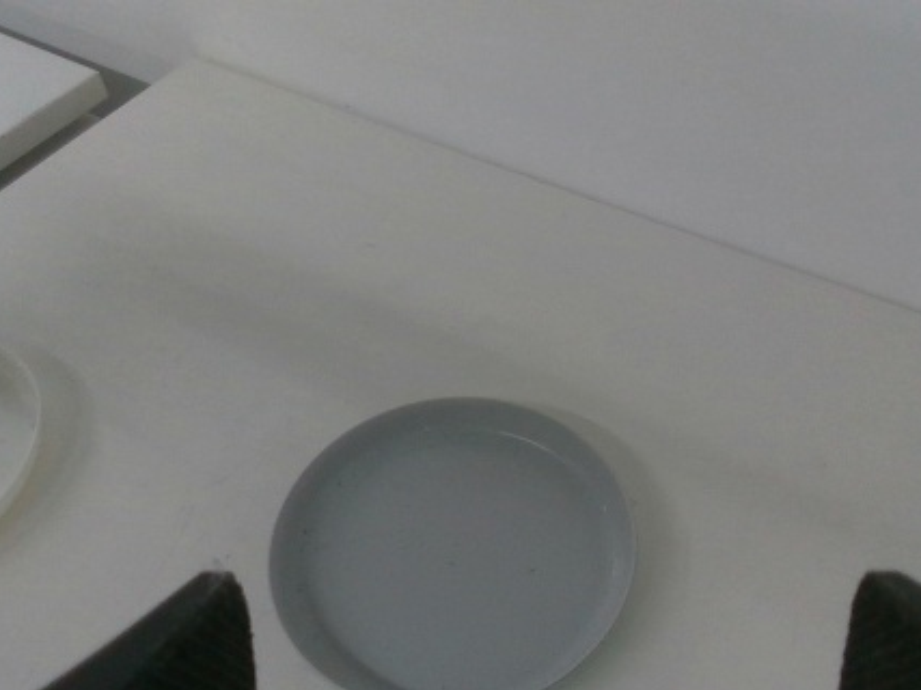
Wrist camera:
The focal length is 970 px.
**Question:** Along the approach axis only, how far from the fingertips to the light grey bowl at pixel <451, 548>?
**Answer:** The light grey bowl at pixel <451, 548>: 35.5 centimetres.

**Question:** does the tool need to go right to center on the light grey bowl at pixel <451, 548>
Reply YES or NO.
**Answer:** NO

